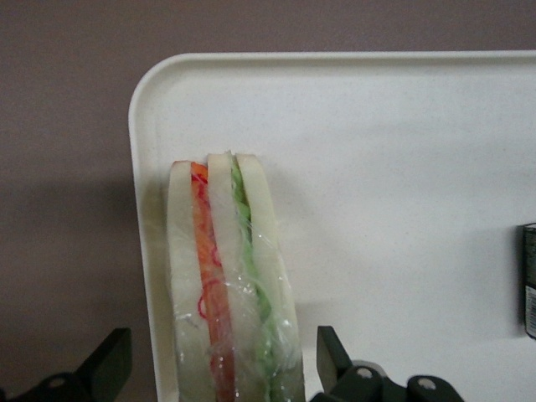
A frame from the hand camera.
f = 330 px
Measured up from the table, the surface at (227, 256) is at 5.8 centimetres.
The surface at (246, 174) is 2.0 centimetres above the table.
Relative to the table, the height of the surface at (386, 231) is 0.0 centimetres.
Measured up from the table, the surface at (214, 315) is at 7.4 centimetres.
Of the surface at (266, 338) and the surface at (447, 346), the surface at (447, 346) is lower.
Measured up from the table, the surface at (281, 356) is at 8.0 centimetres.
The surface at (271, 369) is 8.2 centimetres above the table.
